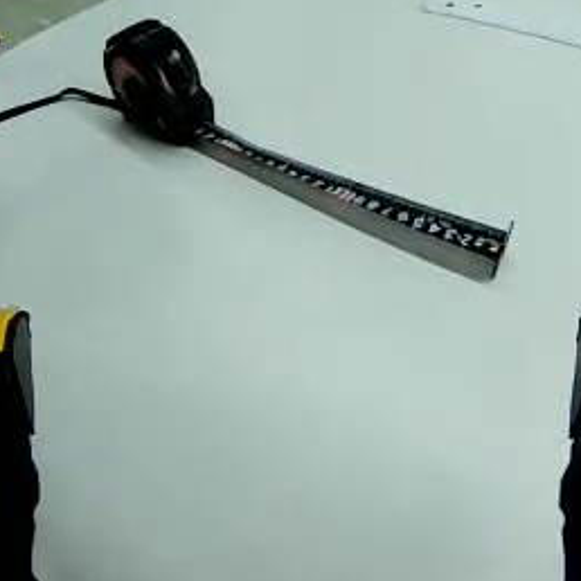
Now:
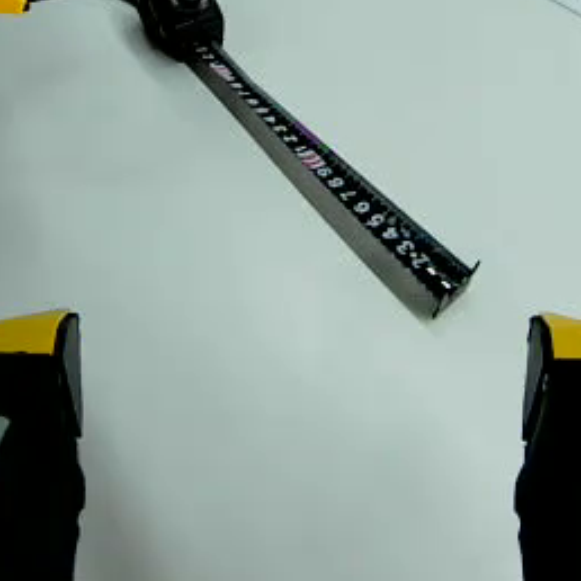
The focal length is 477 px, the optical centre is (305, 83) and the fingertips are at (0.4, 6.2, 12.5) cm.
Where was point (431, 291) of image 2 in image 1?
[486, 257]
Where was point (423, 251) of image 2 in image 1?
[464, 232]
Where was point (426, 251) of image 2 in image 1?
[467, 231]
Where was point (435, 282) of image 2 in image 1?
[485, 250]
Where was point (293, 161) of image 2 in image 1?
[329, 200]
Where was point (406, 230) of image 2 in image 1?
[446, 222]
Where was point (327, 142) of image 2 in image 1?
[348, 177]
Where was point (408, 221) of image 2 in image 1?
[445, 215]
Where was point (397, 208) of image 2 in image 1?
[431, 208]
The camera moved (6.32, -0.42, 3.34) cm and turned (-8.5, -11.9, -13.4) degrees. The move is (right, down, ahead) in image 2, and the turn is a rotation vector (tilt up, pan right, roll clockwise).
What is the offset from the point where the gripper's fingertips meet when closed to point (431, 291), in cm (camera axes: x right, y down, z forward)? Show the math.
Match in image 1: (486, 257)
Lens distortion: large, but it has little effect on this depth
Without the rotation = (486, 257) rotated by (8.5, 11.9, 13.4) degrees = (556, 243)
Shift in x = 556 - 431 = 125 px
Pixels from centre = 556 - 305 = 251 px
Depth = (focal length * move right - pixels from centre * move ahead) / shift = (477 * 6.32 - 251 * 3.34) / 125 = (3014.64 - 838.34) / 125 = 2176.3 / 125 = 17.4 cm
Right of the camera: about 5.0 cm
Down from the camera: about 8.3 cm
From the fingertips = (right, down, depth) - fingertips = (5.0, 8.3, 17.4) - (0.4, 6.2, 12.5) = (4.6, 2.1, 4.9) cm
Is that point where the fingertips would close? no
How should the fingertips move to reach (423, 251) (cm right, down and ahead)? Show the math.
Match in image 1: (464, 232)
Lens distortion: large, but it has little effect on this depth
Without the rotation = (464, 232) rotated by (8.5, 11.9, 13.4) degrees = (539, 213)
Shift in x = 539 - 423 = 116 px
Pixels from centre = 539 - 305 = 234 px
Depth = (focal length * move right - pixels from centre * move ahead) / shift = (477 * 6.32 - 234 * 3.34) / 116 = (3014.64 - 781.56) / 116 = 2233.08 / 116 = 19.3 cm
Right of the camera: about 5.1 cm
Down from the camera: about 7.2 cm
From the fingertips = (right, down, depth) - fingertips = (5.1, 7.2, 19.3) - (0.4, 6.2, 12.5) = (4.7, 1.0, 6.8) cm
Is that point where the fingertips would close? no
